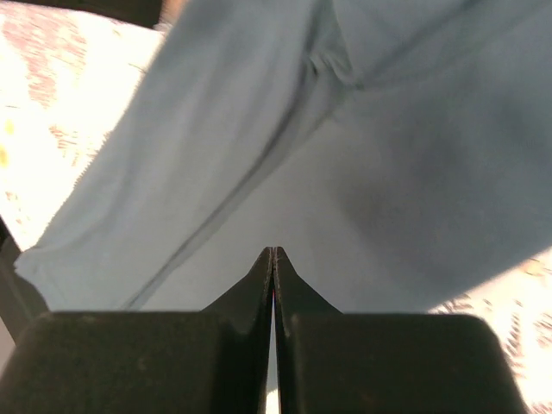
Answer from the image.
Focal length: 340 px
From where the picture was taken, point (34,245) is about 14.5 inches away.
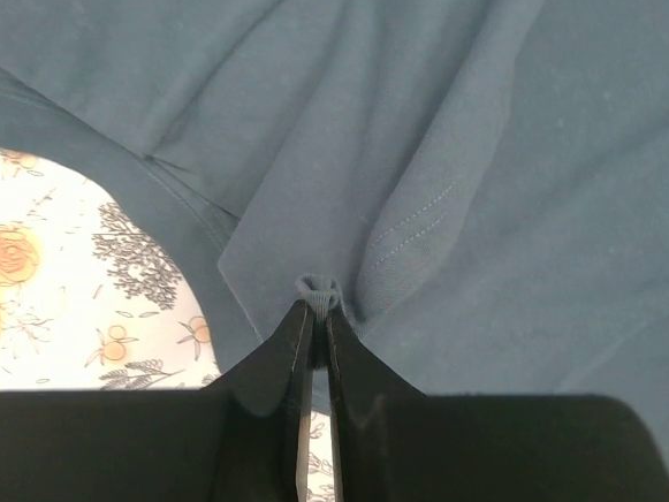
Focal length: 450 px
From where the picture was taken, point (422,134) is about 8.0 inches away.
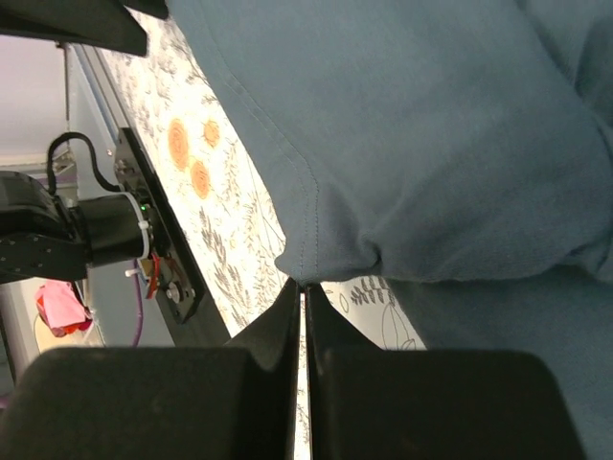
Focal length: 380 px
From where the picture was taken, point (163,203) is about 13.5 inches away.
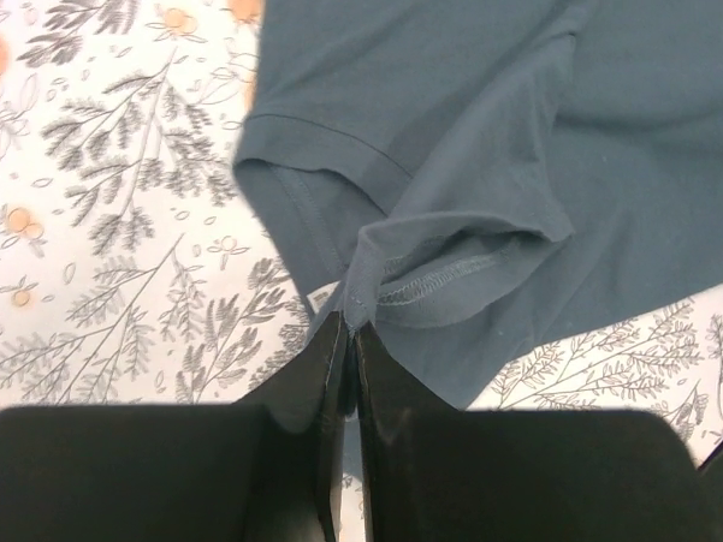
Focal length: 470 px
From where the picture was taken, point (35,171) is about 9.8 inches away.
